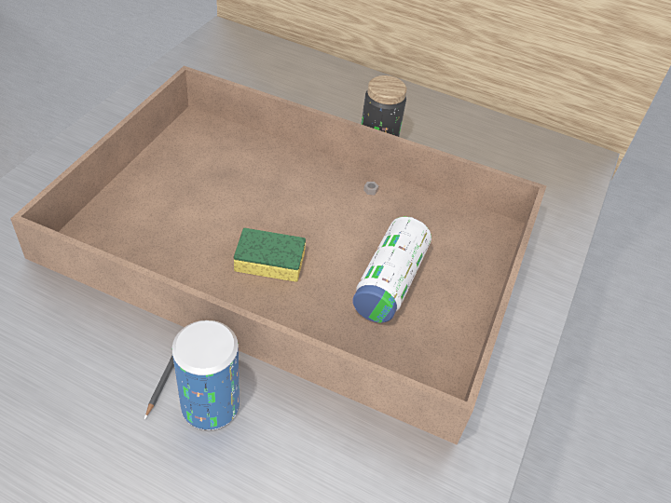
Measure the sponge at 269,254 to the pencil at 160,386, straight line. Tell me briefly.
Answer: Approximately 22.1cm.
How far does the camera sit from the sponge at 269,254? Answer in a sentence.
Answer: The camera is 89.3cm from the sponge at 269,254.
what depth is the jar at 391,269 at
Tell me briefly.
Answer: Roughly 85.5cm from the viewpoint.
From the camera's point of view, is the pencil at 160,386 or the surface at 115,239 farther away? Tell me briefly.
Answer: the surface at 115,239
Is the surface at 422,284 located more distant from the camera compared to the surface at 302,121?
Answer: nope
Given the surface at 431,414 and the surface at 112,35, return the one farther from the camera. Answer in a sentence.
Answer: The surface at 112,35 is further.
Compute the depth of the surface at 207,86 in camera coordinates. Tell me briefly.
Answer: Somewhere near 109.5cm.
